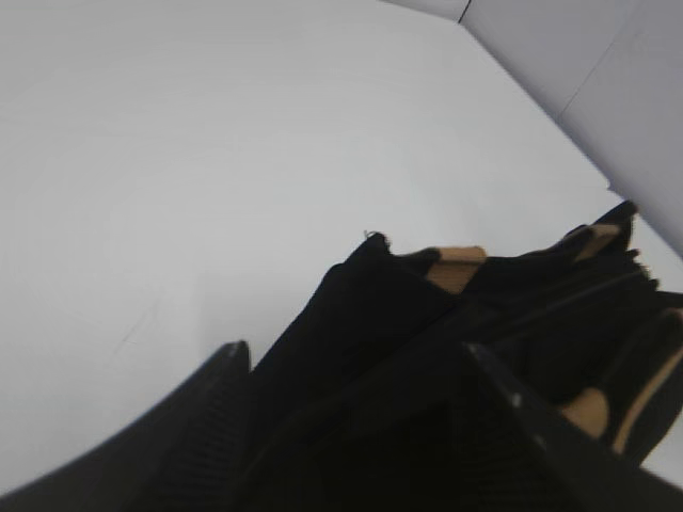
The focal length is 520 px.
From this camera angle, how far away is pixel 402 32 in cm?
81.8

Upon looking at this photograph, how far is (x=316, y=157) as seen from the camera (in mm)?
501

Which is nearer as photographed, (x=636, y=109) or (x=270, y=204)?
(x=270, y=204)

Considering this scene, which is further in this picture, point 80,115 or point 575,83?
point 575,83

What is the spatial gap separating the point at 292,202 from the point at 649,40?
533 millimetres

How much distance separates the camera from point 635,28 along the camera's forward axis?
0.688 m

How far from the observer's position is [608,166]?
2.326ft

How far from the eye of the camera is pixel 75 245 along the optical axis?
1.135ft

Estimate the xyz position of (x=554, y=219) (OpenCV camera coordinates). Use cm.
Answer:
(22.1, -2.3, 55.3)

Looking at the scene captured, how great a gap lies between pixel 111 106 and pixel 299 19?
35.4cm

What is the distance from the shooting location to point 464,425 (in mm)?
107

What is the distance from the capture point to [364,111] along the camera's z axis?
1.950ft

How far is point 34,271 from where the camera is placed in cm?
32.4

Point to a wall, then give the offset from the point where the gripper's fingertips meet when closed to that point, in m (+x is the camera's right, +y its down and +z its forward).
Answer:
(598, 76), offset (0.351, -0.262, 0.616)

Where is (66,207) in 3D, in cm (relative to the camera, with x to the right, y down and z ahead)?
(-19.2, -2.3, 36.5)

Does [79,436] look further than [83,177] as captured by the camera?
No

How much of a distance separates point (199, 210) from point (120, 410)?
0.549 ft

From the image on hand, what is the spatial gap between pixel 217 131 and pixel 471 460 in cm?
42.6
